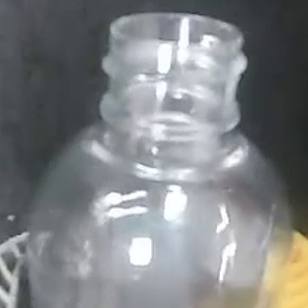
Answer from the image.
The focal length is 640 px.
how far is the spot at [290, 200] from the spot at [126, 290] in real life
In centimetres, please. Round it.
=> 4 centimetres
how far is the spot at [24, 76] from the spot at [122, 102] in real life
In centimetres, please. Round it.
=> 2 centimetres
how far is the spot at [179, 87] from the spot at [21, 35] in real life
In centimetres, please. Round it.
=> 3 centimetres
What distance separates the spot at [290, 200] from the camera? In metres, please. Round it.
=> 0.12 metres
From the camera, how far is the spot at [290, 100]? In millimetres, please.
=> 115 millimetres
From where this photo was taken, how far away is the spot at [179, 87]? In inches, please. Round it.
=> 4 inches
